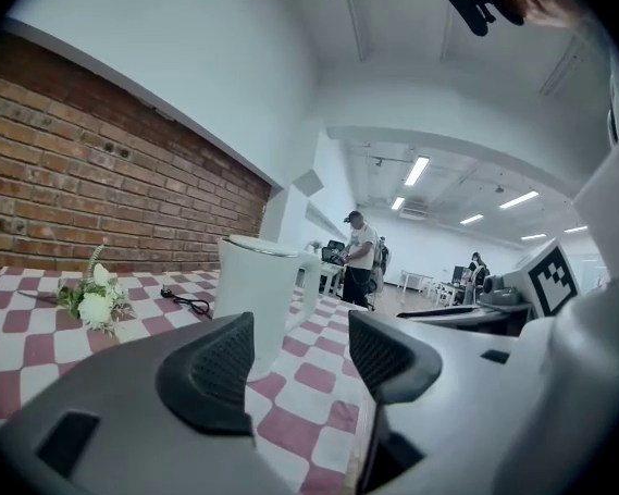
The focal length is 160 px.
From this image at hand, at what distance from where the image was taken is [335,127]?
1322 mm

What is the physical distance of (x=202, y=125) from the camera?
0.539 m

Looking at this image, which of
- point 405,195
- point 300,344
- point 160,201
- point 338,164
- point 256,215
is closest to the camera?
point 300,344

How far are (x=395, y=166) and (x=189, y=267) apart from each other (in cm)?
402.2

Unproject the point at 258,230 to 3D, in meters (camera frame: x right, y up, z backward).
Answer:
(-0.435, 0.146, -1.348)

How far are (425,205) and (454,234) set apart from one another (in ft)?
4.679

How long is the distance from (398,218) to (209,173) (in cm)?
567.1

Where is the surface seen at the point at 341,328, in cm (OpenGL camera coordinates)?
(11.4, -29.0, -56.1)

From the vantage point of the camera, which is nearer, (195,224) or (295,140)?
(195,224)

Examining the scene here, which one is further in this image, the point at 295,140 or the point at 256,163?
the point at 295,140

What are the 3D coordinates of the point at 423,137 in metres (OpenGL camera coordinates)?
(1.024, 0.946, -1.105)

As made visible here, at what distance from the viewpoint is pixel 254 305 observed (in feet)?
0.803

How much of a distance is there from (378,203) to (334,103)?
4.579 m

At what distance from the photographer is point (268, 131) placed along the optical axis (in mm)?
945

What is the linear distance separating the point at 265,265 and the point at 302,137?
143.0 centimetres

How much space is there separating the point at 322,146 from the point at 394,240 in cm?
475.9

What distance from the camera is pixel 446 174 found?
2.922m

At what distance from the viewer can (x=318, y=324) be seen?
55.1cm

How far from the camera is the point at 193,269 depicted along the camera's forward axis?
83.6cm

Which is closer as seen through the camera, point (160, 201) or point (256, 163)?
point (160, 201)

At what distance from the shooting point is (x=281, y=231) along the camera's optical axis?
1.325 meters

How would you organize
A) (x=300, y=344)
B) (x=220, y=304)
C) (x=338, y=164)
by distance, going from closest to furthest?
(x=220, y=304) < (x=300, y=344) < (x=338, y=164)

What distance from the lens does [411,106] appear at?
105.3 cm
